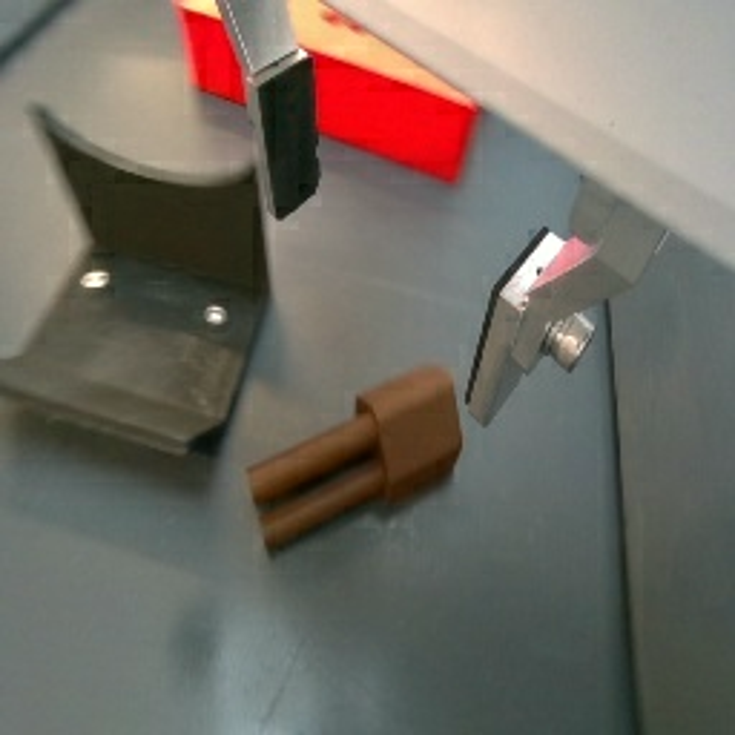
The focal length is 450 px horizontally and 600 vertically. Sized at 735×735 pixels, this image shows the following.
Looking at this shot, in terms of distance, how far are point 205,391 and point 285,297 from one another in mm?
69

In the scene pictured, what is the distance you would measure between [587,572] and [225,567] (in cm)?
17.2

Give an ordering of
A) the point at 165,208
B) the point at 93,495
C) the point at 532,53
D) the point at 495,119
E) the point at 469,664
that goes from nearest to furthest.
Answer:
the point at 532,53 → the point at 469,664 → the point at 93,495 → the point at 165,208 → the point at 495,119

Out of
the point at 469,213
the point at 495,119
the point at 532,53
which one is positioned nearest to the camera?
the point at 532,53

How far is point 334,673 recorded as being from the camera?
19.0 cm

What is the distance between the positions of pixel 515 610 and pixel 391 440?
0.082m

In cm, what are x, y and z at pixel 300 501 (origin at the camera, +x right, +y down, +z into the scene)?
(-2.8, 4.7, 21.0)

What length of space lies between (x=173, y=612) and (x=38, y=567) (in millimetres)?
65

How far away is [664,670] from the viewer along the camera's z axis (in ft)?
0.597

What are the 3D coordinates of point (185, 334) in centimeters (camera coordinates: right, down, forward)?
(-9.9, -1.4, 25.4)

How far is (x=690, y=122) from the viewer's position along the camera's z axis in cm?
5.7

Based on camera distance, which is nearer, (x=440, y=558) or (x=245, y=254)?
(x=440, y=558)

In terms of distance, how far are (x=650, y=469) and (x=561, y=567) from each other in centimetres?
5.8

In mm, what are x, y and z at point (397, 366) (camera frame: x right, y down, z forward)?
(22, -1, 260)

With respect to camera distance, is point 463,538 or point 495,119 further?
point 495,119

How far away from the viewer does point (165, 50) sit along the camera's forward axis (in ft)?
1.302

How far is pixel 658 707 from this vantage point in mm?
179

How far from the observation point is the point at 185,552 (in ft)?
0.683

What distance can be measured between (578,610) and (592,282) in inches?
6.28

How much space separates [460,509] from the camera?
224 millimetres

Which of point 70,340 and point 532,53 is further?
point 70,340

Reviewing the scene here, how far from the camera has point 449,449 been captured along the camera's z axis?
0.706 feet

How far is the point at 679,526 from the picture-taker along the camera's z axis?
20.0 cm
